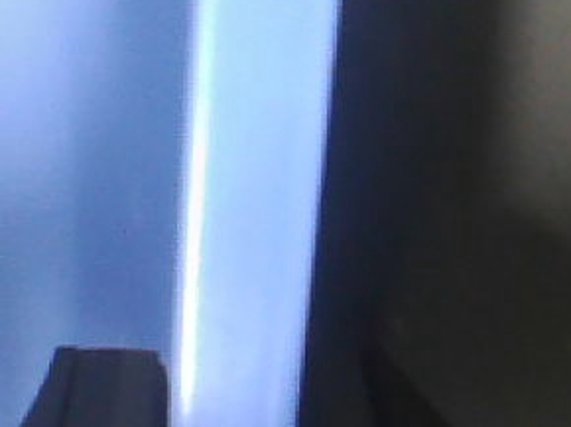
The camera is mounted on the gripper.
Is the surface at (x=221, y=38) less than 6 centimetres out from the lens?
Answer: no
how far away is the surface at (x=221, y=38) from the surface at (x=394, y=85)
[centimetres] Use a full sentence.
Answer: The real-world distance between the surface at (x=394, y=85) and the surface at (x=221, y=38) is approximately 3.3 centimetres.
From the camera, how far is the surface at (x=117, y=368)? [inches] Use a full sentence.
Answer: From where the picture was taken, the surface at (x=117, y=368) is about 3.7 inches away.
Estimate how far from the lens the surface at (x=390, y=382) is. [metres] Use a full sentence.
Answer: The distance from the camera to the surface at (x=390, y=382) is 0.101 metres.
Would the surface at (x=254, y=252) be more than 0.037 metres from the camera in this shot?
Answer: yes
